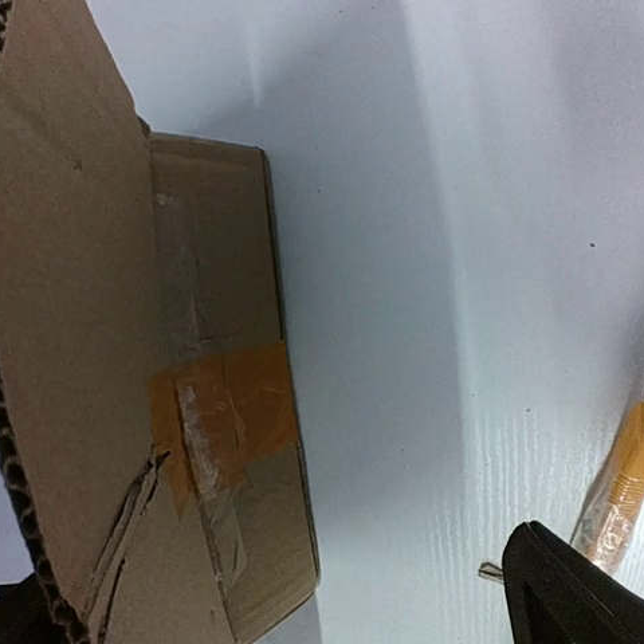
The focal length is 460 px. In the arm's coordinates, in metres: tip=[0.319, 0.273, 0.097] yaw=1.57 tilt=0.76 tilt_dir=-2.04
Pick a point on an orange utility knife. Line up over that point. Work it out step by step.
Orange utility knife: at (604, 530)
Going straight down, the gripper lands at: (482, 426)
Gap right in the image ≈ 0.056 m
Gap up in the image ≈ -0.021 m
Image right, in the arm's axes = (cos(yaw), sin(yaw)) = (cos(1.57), sin(1.57)) = (0.001, 1.000)
Image up, in the arm's axes = (-sin(yaw), cos(yaw)) = (-1.000, 0.001)
Move = gap right × image right + gap up × image up = 0.056 × (0.001, 1.000) + (-0.021) × (-1.000, 0.001) = (0.021, 0.056) m
Target = tip + move = (0.319, 0.273) + (0.021, 0.056) = (0.340, 0.329) m
Distance to move = √(0.021² + 0.056²) = 0.060 m
Lined up already (within 0.02 m)? 0.060 ≥ 0.02, so no
